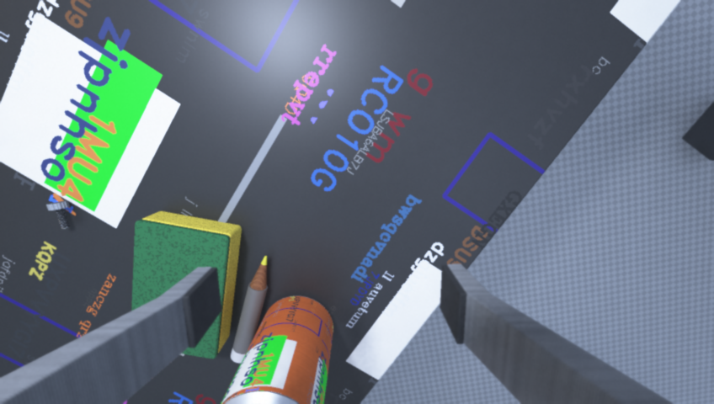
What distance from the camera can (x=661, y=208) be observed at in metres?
1.174

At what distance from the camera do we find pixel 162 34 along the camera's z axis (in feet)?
0.867

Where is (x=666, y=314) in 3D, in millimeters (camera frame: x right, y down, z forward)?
(1163, 423, 1265)

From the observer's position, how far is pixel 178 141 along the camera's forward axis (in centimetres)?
28.3

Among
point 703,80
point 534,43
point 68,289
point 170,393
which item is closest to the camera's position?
point 534,43

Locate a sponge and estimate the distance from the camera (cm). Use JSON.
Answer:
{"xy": [178, 256], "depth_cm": 27.1}

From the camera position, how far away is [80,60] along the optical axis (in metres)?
0.269

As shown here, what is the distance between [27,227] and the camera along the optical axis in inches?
11.89

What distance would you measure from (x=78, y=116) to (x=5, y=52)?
0.230ft

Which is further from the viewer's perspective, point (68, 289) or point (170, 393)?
point (170, 393)

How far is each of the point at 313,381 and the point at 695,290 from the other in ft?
5.399

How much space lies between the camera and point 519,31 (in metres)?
0.260

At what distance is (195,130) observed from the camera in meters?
0.281

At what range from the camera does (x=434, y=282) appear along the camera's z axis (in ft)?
1.013

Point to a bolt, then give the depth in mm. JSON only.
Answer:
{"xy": [60, 212], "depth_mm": 289}

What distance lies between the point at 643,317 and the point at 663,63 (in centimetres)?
90.6

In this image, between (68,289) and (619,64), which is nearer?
(619,64)

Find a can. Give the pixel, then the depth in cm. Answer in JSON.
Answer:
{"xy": [286, 356], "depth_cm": 23.0}

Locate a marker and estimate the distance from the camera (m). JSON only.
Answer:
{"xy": [250, 313], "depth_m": 0.300}

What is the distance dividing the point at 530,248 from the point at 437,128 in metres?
1.113

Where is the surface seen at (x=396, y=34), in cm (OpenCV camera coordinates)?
(3.1, -13.0, 26.2)
